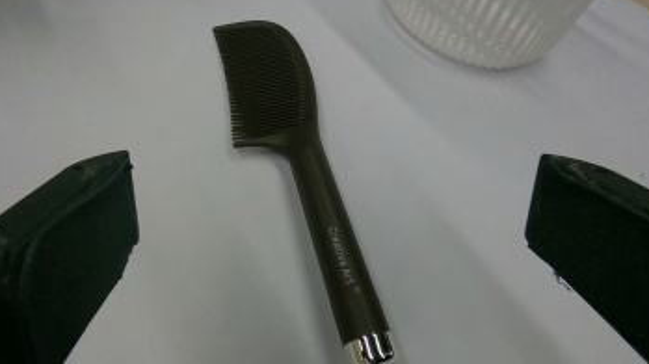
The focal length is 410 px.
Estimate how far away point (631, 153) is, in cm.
23.3
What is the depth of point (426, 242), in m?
0.19
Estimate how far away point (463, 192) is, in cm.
20.9
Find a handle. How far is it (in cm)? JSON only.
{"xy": [359, 314], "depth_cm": 14.7}
